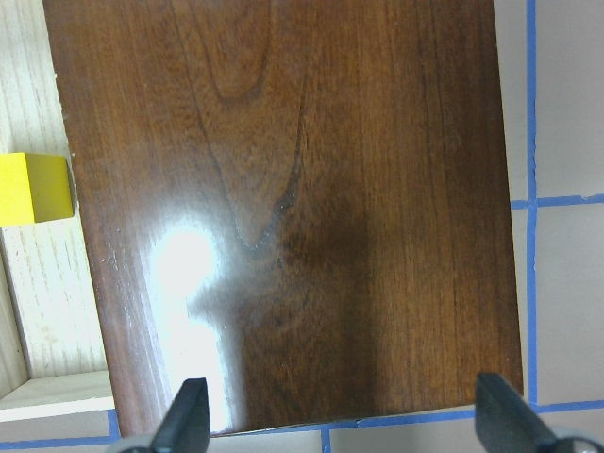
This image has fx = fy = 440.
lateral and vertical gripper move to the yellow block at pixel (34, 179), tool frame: left by 20 centimeters, then up by 7 centimeters
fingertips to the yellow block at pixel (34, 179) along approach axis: 15 centimeters
